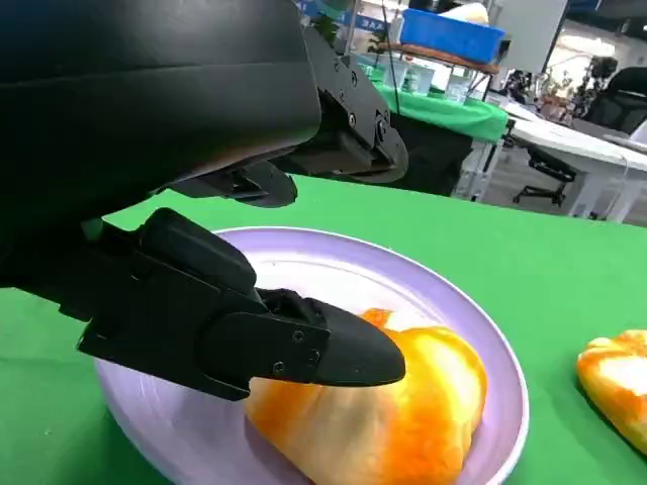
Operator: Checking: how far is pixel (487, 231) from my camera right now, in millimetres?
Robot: Pixel (487, 231) sits about 437 millimetres away.
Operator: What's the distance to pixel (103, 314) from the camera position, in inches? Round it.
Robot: Pixel (103, 314) sits about 3 inches away.
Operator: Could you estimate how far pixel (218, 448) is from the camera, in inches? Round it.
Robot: Roughly 6 inches.
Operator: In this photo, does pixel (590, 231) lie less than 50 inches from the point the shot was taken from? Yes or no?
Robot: yes
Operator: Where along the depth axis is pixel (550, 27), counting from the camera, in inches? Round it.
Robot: Looks like 43 inches.
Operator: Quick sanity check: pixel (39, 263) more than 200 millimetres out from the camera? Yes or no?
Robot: no
